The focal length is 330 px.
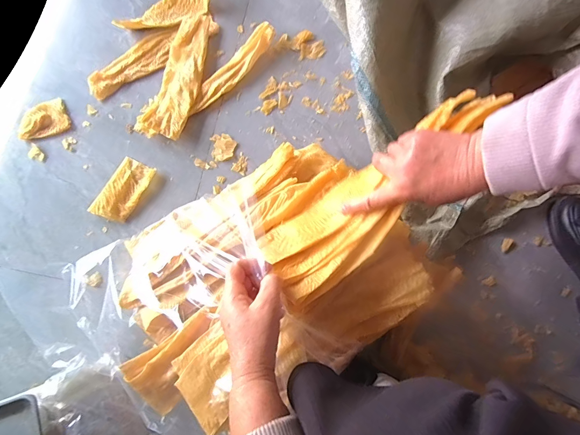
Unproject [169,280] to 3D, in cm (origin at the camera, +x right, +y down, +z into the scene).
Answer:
(-17.7, 9.3, 48.1)

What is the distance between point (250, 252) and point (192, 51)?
501mm

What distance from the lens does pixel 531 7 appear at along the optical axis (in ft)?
1.690

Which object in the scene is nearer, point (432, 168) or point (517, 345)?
point (432, 168)

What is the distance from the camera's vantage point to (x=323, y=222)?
42.0cm

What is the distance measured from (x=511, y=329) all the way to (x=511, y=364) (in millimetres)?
58

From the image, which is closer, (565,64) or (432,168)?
(432,168)

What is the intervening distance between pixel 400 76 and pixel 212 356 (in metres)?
0.560

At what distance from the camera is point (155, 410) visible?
47.3 centimetres

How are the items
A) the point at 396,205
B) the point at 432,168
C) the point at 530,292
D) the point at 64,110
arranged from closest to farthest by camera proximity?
the point at 432,168
the point at 396,205
the point at 530,292
the point at 64,110

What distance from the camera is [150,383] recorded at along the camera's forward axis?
0.446 meters

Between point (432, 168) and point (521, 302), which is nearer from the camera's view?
point (432, 168)

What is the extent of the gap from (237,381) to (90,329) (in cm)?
33.8

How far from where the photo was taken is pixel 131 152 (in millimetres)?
646

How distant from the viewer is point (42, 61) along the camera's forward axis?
27.78 inches

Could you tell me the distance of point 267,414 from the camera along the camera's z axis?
0.909 ft

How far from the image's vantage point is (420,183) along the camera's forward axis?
0.337 m

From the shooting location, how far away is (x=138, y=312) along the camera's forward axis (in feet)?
1.607

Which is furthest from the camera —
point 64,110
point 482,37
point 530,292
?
point 64,110

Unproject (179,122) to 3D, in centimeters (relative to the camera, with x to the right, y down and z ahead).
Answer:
(-21.4, -18.5, 63.8)

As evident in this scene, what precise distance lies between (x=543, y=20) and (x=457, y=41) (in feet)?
0.422

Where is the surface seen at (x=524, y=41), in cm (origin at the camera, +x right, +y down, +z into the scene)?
(39.1, -29.3, 54.6)

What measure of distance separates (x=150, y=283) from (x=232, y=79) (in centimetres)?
43.5
